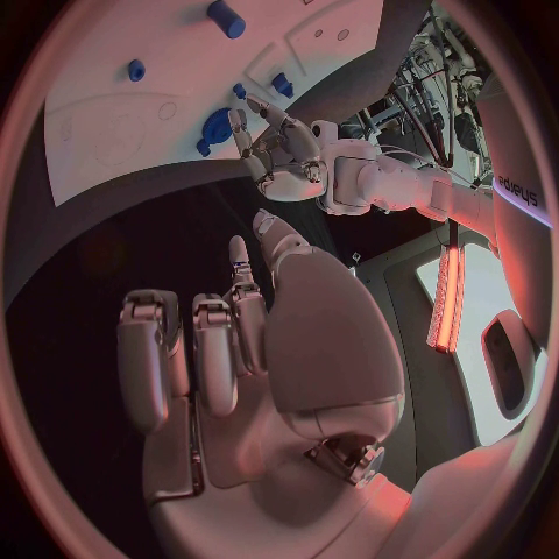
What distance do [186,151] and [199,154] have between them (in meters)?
0.04

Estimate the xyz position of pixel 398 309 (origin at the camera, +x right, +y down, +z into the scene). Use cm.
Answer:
(178.9, 34.9, 184.6)

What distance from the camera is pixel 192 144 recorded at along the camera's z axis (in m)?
0.20

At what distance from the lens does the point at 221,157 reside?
12.23 inches

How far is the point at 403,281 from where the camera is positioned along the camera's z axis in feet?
6.43

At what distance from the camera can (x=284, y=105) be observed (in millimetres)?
251

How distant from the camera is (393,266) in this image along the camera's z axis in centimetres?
220.2

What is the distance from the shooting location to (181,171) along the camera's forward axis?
0.812 feet

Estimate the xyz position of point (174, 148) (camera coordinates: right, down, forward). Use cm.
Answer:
(-15.7, -16.2, 18.0)

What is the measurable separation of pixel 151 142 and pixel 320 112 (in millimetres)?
455

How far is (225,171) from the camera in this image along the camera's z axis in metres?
0.39

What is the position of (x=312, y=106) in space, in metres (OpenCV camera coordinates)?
(0.098, -0.364, 0.310)

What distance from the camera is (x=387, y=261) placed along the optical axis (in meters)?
2.33

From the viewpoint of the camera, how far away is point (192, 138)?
0.19m
